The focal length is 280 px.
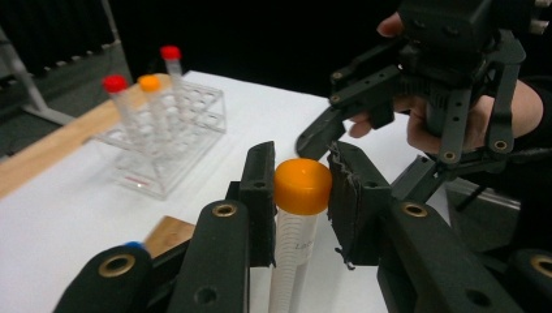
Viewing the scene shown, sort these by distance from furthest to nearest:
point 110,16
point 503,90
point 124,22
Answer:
point 110,16 → point 124,22 → point 503,90

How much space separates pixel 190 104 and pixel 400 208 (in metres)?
0.347

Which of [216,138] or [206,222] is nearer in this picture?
[206,222]

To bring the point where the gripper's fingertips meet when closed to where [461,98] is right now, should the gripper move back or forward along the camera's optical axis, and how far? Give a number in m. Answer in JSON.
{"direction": "forward", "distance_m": 0.046}

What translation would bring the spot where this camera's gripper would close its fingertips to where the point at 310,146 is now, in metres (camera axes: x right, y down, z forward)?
(0.013, -0.014, 0.075)

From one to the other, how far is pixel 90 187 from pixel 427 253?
39.6 cm

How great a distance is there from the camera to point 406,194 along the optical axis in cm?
14.2

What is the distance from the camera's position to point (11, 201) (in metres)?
0.329

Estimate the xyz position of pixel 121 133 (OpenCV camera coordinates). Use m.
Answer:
(-0.179, -0.027, 0.327)

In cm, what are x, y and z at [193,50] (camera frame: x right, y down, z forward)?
(-35.1, -45.2, 119.6)

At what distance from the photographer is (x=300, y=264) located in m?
0.112

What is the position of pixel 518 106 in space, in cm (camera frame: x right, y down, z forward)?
(18.9, -3.9, 21.8)

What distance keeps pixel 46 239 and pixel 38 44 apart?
2226 mm

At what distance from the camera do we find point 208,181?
1.198ft

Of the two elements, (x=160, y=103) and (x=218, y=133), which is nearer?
(x=160, y=103)

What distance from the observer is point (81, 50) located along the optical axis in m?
2.127

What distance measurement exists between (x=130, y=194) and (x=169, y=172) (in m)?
0.053

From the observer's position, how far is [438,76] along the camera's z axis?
17.2 centimetres

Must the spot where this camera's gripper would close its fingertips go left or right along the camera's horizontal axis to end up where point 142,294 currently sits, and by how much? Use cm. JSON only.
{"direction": "left", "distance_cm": 3.5}

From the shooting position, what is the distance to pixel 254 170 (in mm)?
85

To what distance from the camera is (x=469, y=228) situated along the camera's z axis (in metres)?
1.106

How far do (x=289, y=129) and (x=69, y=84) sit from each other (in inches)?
79.40

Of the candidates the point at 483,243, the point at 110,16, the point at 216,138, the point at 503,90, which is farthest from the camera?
the point at 110,16

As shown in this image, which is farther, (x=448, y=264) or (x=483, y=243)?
(x=483, y=243)

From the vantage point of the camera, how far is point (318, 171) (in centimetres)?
9.5

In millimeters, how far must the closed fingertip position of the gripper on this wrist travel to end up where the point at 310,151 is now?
79

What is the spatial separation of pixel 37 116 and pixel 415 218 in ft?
6.616
